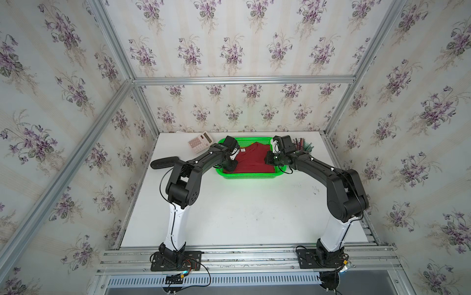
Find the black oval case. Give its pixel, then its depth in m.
(162, 162), 1.032 m
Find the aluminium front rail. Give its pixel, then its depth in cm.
(370, 257), 77.2 cm
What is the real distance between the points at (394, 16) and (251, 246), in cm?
114.3
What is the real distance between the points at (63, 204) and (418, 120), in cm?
130.8
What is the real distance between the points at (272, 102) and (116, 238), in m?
1.097
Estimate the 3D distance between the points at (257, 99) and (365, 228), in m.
0.871
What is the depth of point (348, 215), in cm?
49.8
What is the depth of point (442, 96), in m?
0.607
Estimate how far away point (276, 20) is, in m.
0.792
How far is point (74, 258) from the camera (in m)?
0.636
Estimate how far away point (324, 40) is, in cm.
85.2
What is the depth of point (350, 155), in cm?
107.2
